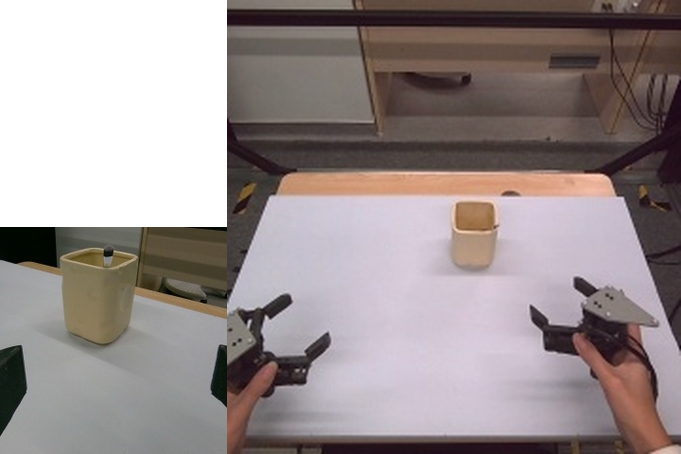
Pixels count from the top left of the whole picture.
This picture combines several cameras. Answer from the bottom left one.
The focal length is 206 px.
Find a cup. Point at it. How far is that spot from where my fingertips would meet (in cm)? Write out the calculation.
Where the fingertips would meet: pixel (117, 352), depth ≈ 11.2 cm
Cup: pixel (98, 296), depth ≈ 24.0 cm
Ahead = object depth - fingertip depth = 24.0 - 11.2 = 12.8 cm
Right of the fingertips ≈ -1.1 cm
Down from the fingertips ≈ -5.8 cm
Distance = sqrt(ahead^2 + right^2 + down^2) = sqrt(12.8^2 + (-1.1)^2 + (-5.8)^2) = 14.1 cm
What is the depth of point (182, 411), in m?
0.20
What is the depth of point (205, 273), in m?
1.28
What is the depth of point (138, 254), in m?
1.42
